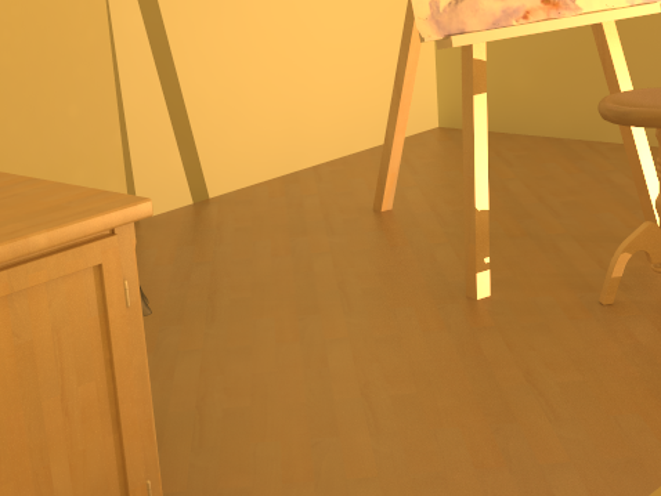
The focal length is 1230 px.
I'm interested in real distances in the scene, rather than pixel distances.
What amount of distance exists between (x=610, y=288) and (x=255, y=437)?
118 centimetres

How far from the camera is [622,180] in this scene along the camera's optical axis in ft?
15.4

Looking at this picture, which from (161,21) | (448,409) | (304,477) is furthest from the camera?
(161,21)

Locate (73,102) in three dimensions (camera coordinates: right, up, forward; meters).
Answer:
(-0.55, 0.31, 2.59)

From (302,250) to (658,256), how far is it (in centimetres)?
120

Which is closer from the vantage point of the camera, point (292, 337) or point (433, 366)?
point (433, 366)

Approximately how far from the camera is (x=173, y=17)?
180 inches

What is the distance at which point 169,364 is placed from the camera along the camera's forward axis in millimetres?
3166

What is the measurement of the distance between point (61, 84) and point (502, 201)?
2292 mm

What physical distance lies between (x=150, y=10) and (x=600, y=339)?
86.5 inches

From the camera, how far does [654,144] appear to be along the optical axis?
518cm

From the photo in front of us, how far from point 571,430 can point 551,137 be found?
3.01 m

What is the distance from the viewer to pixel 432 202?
179 inches

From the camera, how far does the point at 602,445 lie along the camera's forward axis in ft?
8.47

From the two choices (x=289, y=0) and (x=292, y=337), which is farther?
(x=289, y=0)

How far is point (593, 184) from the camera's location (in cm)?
465

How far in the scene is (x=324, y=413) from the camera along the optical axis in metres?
2.81

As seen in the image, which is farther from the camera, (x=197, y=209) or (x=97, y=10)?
(x=197, y=209)

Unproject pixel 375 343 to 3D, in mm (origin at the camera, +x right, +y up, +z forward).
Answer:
(116, -248, 3217)

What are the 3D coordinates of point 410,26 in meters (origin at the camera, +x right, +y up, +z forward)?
(0.26, 0.74, 4.09)

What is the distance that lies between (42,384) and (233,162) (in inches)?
125

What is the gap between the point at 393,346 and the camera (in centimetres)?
319

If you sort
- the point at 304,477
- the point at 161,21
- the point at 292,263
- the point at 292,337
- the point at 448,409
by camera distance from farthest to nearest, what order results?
the point at 161,21 → the point at 292,263 → the point at 292,337 → the point at 448,409 → the point at 304,477
